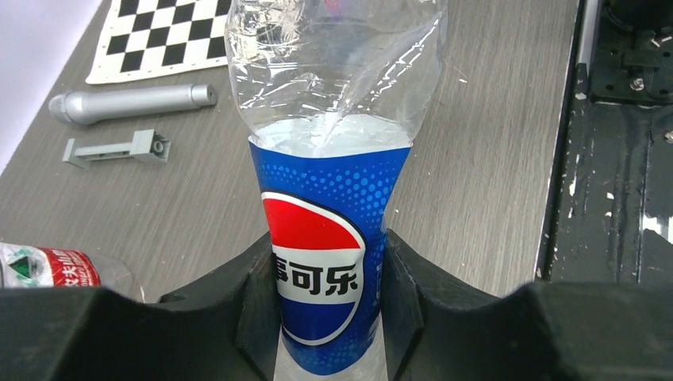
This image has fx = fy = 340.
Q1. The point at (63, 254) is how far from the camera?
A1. Approximately 13.1 in.

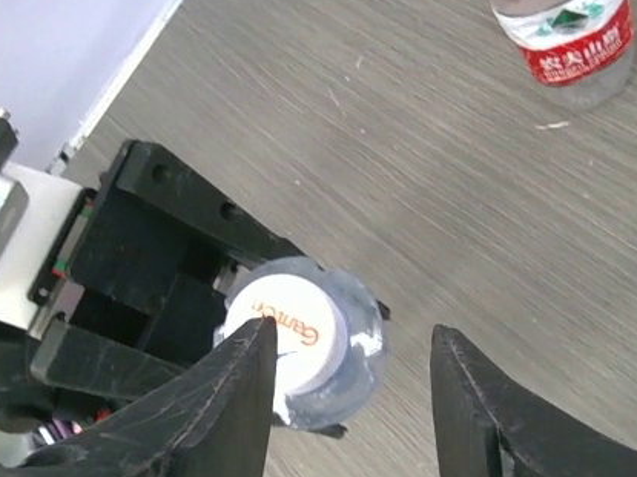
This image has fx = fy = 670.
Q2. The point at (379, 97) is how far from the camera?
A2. Approximately 22.5 in.

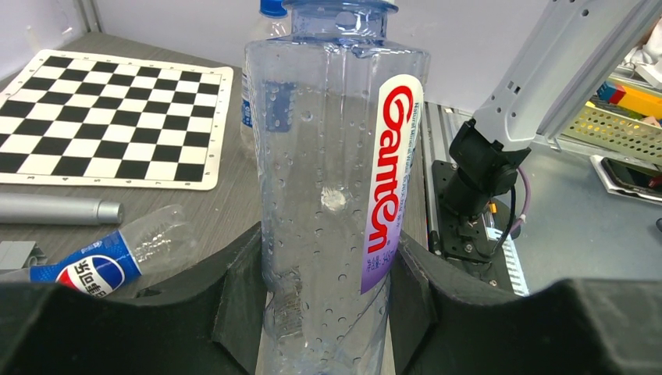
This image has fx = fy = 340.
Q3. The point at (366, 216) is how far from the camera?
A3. Approximately 3.8 in.

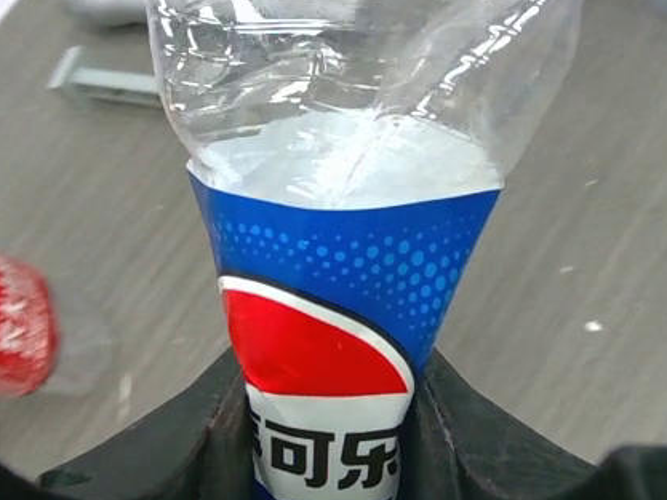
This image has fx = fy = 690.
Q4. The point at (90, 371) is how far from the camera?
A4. Approximately 14.4 in.

